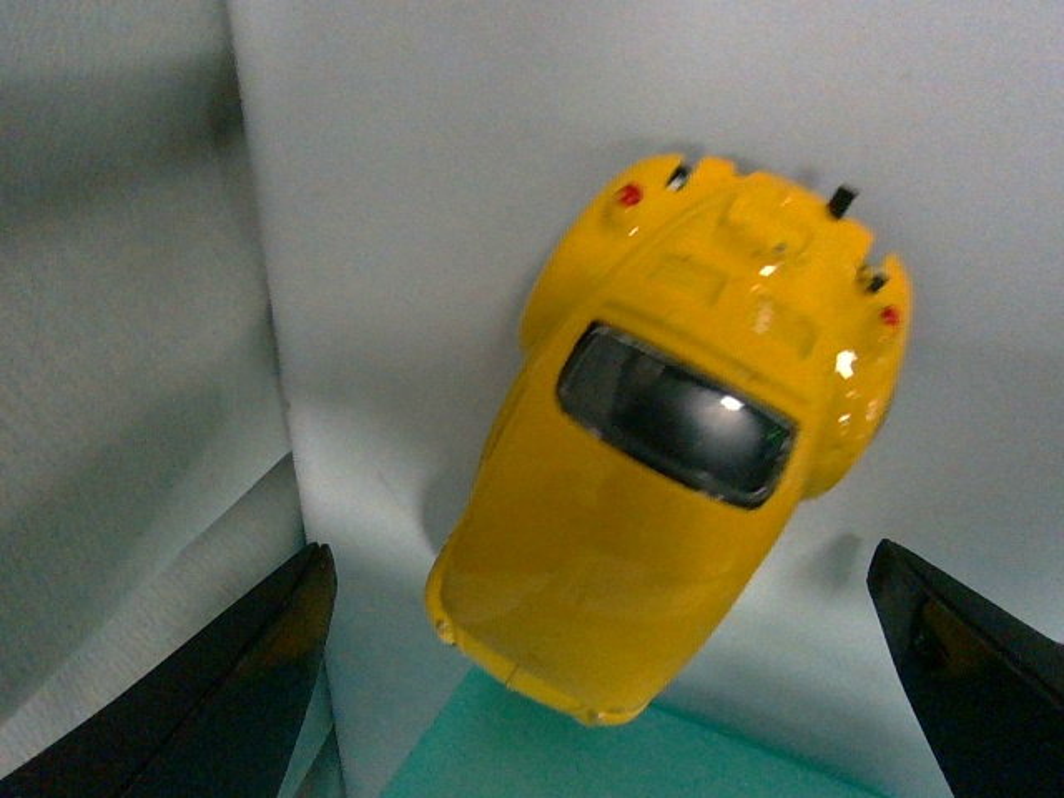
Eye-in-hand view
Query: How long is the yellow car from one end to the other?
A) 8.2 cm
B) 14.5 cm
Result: A) 8.2 cm
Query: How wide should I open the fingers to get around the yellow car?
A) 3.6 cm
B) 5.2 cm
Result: A) 3.6 cm
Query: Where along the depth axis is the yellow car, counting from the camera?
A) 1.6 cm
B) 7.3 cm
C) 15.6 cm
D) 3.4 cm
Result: B) 7.3 cm
